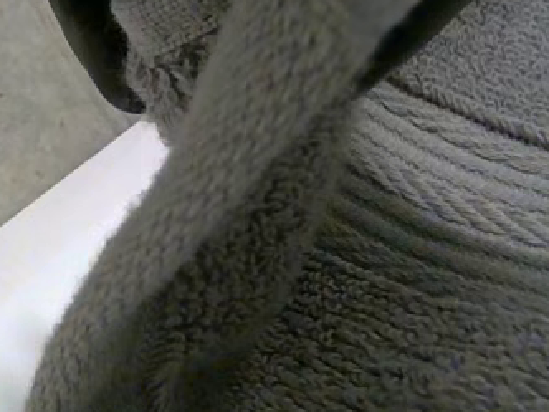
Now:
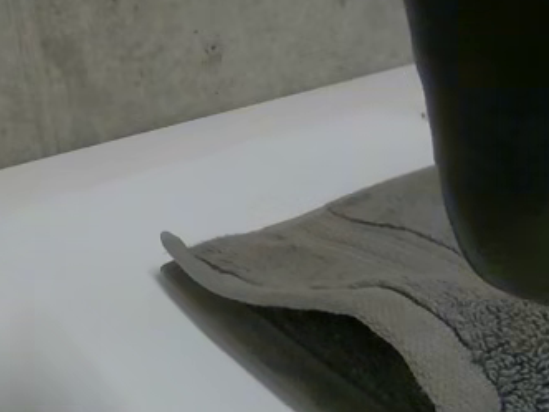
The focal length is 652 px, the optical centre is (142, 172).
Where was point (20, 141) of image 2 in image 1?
[85, 128]
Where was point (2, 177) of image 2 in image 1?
[87, 173]
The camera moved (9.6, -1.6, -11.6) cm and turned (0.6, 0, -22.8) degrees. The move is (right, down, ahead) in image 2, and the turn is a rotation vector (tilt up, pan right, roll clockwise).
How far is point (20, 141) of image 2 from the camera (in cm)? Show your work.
In image 1: (85, 128)
Lens distortion: small
With the camera's turn undone = (85, 128) rotated by (-0.6, 0, 22.8) degrees = (105, 116)
Shift in x = 105 − 20 = 85 px
Pixels from centre = 105 − 142 = -37 px
Depth = (focal length × move right − pixels from centre × move ahead) ÷ shift = (652 × 9.6 − (-37) × (-11.6)) ÷ 85 = (6259.2 − 429.2) ÷ 85 = 5830 ÷ 85 = 68.6 cm
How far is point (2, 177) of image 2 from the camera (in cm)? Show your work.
In image 1: (87, 173)
Lens distortion: small
With the camera's turn undone = (87, 173) rotated by (-0.6, 0, 22.8) degrees = (90, 158)
Shift in x = 90 − 2 = 88 px
Pixels from centre = 90 − 142 = -52 px
Depth = (focal length × move right − pixels from centre × move ahead) ÷ shift = (652 × 9.6 − (-52) × (-11.6)) ÷ 88 = (6259.2 − 603.2) ÷ 88 = 5656 ÷ 88 = 64.3 cm
